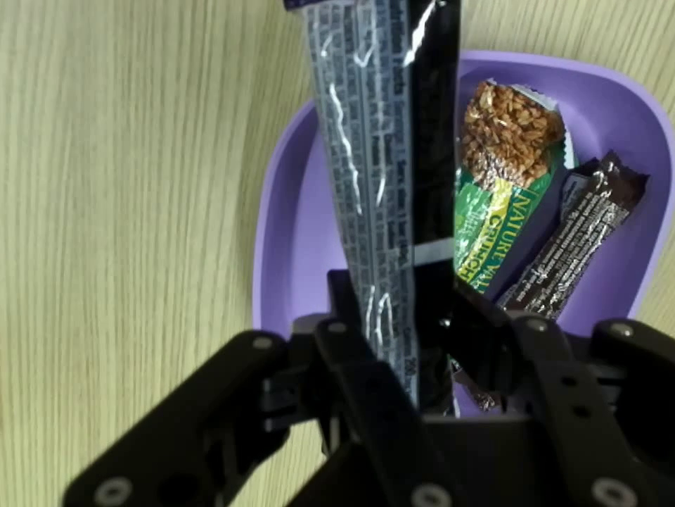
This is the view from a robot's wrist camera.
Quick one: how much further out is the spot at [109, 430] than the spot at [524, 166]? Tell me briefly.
54 mm farther.
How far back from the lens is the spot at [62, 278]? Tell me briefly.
235 mm.
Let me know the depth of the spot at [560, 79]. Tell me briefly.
219 mm or so.
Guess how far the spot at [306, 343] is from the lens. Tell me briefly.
About 125 mm from the camera.
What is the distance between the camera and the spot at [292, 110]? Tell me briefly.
222 mm from the camera.
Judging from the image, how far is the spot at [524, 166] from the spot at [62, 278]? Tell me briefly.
About 214 mm, straight-line.
